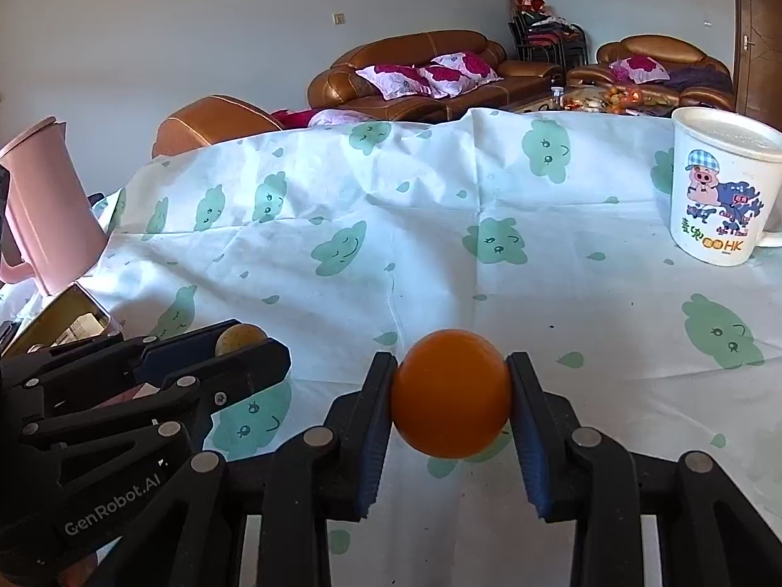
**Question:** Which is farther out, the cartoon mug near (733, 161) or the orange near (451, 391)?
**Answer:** cartoon mug

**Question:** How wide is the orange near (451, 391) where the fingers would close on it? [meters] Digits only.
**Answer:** 0.03

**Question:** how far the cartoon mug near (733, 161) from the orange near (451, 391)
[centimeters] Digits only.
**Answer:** 22

